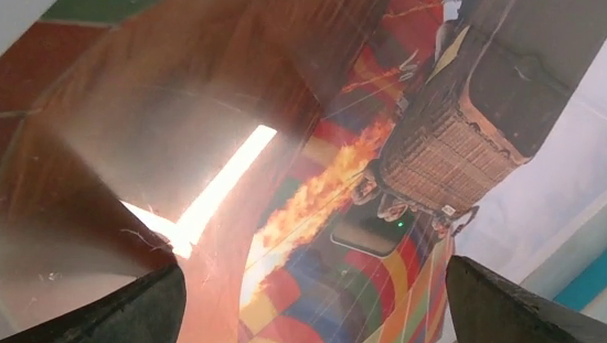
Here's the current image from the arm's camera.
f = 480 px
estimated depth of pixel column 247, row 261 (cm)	16.4
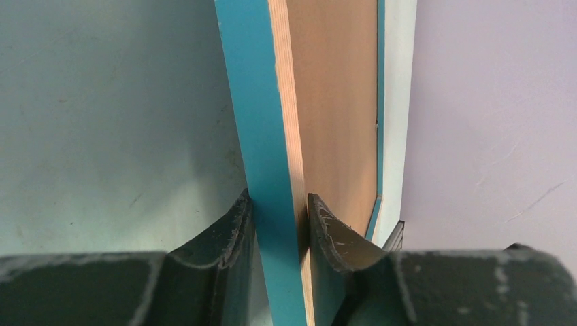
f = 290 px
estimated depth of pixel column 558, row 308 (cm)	3.0
